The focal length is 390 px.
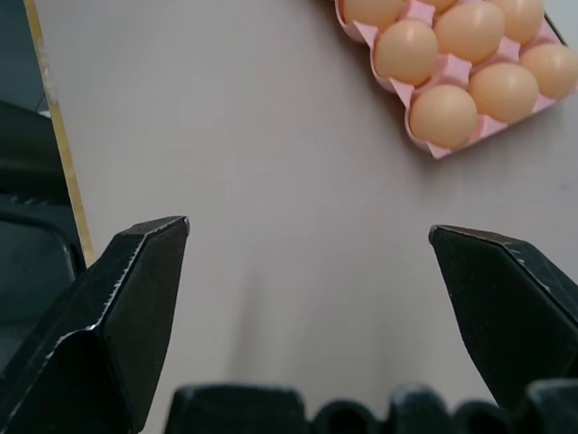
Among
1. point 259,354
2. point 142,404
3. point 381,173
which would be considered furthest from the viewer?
point 381,173

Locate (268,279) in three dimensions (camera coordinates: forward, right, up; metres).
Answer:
(0.222, -0.012, -0.035)

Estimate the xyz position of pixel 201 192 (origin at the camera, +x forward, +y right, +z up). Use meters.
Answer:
(0.237, -0.053, 0.015)

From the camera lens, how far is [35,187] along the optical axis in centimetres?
44.4

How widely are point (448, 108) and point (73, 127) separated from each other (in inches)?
9.04

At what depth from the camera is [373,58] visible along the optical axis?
0.815ft

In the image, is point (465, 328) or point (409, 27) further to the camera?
point (409, 27)

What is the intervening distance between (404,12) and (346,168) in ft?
0.373

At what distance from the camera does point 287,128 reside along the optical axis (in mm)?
257

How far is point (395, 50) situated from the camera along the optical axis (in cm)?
23.8

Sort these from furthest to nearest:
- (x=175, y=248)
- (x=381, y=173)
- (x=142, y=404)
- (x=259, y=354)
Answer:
1. (x=381, y=173)
2. (x=259, y=354)
3. (x=175, y=248)
4. (x=142, y=404)

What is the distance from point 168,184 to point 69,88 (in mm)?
95

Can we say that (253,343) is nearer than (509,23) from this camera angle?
Yes

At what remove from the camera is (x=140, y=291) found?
0.222ft

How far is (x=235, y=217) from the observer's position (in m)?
0.233

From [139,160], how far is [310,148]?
0.108 meters

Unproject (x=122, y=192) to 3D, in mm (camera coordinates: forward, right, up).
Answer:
(231, -99, 15)

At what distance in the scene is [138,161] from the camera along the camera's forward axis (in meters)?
0.239

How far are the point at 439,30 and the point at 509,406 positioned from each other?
247 millimetres

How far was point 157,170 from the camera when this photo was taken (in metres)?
0.239

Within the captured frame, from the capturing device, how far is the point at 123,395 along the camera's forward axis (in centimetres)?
6.2

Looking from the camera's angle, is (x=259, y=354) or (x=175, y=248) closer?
(x=175, y=248)

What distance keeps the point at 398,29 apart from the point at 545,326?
0.221 meters
